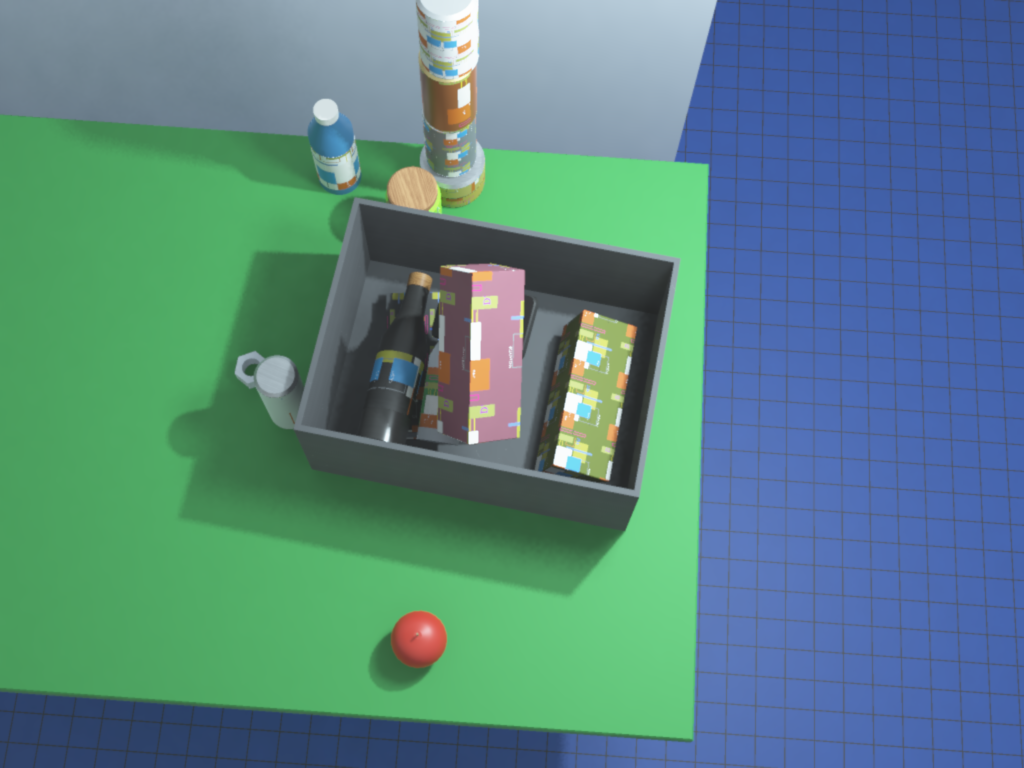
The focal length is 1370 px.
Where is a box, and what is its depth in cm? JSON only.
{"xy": [586, 398], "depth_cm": 167.0}
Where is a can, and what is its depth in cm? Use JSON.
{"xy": [448, 36], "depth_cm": 146.6}
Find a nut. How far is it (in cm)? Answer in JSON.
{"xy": [244, 364], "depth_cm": 175.6}
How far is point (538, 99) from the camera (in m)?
2.294
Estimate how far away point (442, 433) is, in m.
1.596
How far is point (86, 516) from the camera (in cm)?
170.1
